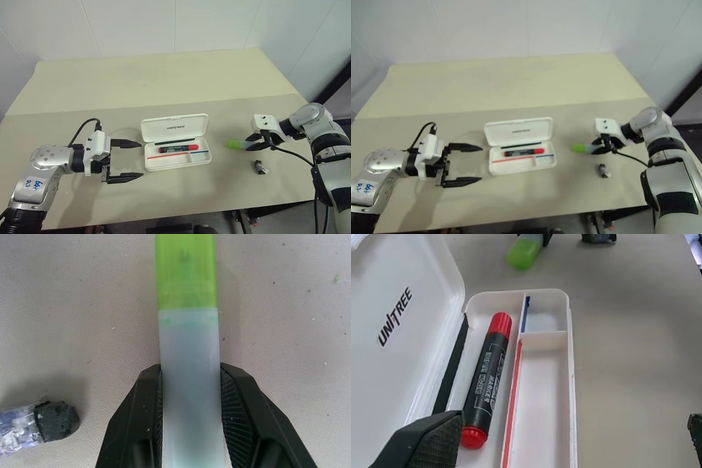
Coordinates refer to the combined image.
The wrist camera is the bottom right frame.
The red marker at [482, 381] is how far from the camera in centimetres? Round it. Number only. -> 18
